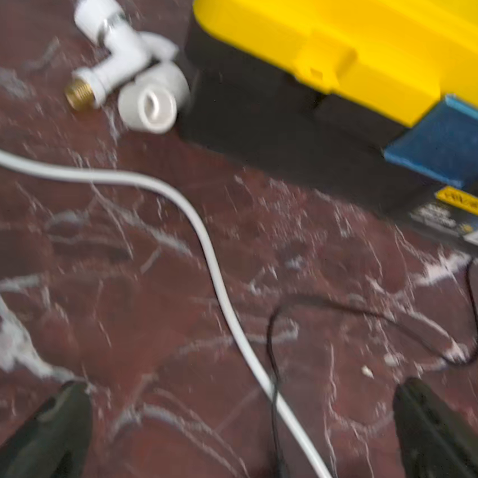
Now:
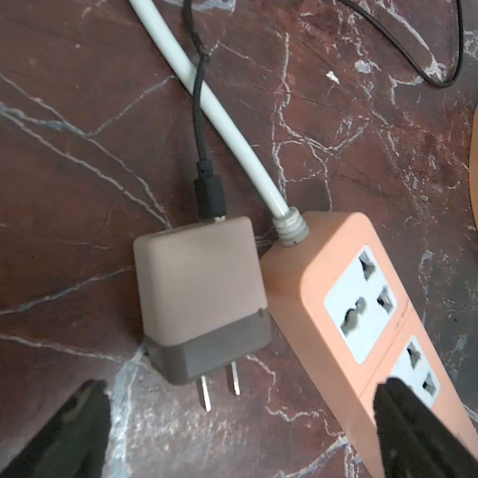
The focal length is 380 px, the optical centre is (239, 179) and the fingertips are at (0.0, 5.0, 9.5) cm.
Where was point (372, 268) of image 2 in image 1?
out of view
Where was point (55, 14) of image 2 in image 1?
[202, 360]
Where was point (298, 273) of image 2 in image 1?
out of view
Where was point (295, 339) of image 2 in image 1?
out of view
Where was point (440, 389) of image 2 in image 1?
out of view
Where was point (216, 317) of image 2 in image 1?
out of view
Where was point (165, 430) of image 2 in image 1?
out of view
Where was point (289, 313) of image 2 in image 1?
out of view
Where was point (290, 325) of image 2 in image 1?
out of view
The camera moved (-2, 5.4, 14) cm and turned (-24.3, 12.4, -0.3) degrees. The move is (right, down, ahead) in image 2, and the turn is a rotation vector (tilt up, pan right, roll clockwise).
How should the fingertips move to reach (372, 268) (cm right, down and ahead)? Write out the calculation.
Same point in image 1: out of view, so can't triangulate
Depth by eye ≈ 16.4 cm
Right of the camera ≈ 5.8 cm
Down from the camera ≈ 3.6 cm
From the fingertips = (right, down, depth) − fingertips = (5.8, 3.6, 16.4) − (0.0, 5.0, 9.5) = (5.8, -1.4, 6.9) cm
If I closed now, would that point be between the fingertips? no
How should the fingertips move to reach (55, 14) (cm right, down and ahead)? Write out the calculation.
Same point in image 1: (202, 360)
Lens distortion: small, but non-square pixels can throw off triangulation
Depth by eye ≈ 13.2 cm
Right of the camera ≈ -6.4 cm
Down from the camera ≈ -5.4 cm
From the fingertips = (right, down, depth) − fingertips = (-6.4, -5.4, 13.2) − (0.0, 5.0, 9.5) = (-6.4, -10.4, 3.7) cm
If I closed now, would that point be between the fingertips? no
